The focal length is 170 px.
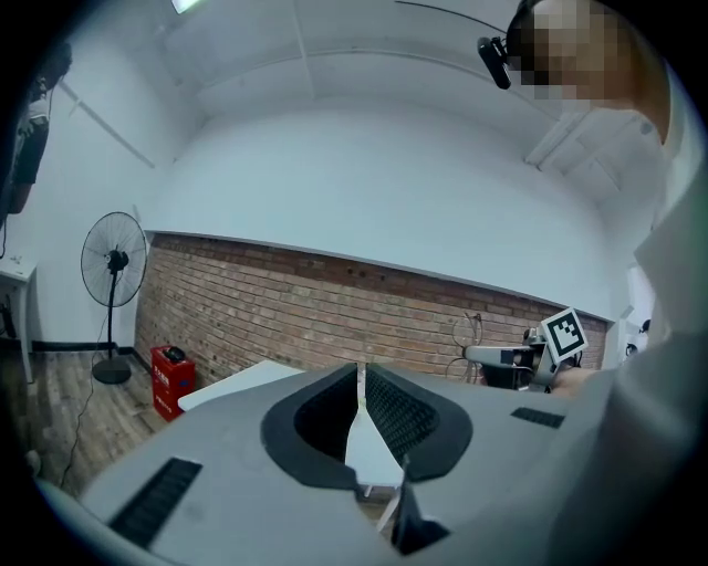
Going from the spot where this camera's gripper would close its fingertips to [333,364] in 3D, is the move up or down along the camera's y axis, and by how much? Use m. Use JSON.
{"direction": "down", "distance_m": 0.400}

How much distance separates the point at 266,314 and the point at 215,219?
0.756 metres

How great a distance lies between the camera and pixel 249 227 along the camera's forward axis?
877 millimetres

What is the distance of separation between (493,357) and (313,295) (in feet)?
2.852

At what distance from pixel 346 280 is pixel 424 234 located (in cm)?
49.5

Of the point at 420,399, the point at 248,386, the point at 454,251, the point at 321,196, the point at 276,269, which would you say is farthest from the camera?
the point at 276,269

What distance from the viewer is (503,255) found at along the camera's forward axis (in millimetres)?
808

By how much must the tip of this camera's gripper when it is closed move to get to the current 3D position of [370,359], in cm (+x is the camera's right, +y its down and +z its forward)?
(6.7, 37.1, 75.5)

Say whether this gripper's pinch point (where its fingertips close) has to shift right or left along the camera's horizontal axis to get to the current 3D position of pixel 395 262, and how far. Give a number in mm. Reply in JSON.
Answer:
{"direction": "right", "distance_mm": 187}

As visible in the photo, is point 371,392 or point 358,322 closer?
point 371,392

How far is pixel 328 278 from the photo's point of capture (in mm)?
954

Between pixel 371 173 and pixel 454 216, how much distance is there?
0.559 metres

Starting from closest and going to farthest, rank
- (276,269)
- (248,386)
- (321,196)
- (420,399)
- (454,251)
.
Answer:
(420,399)
(248,386)
(454,251)
(321,196)
(276,269)

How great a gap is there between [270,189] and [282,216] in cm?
24.7

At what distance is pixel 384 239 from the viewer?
2.749 feet

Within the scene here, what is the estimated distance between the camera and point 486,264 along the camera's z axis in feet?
2.632

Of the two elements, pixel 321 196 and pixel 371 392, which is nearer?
pixel 371 392

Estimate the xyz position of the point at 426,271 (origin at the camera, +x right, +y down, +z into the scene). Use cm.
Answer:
(36.0, -5.8, 81.9)

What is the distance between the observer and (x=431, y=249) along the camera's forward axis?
824mm

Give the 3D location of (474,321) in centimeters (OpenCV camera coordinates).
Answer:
(71.4, 23.5, 88.0)

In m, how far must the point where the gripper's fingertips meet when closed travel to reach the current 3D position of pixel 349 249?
0.759

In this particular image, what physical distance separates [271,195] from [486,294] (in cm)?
149.1

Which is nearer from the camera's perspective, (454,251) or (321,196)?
(454,251)

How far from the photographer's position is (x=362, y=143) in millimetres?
962

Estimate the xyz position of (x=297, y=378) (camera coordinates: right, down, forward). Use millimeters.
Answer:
(-32, 52, 80)

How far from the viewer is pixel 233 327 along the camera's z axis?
0.914 m

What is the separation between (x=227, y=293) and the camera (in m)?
0.955
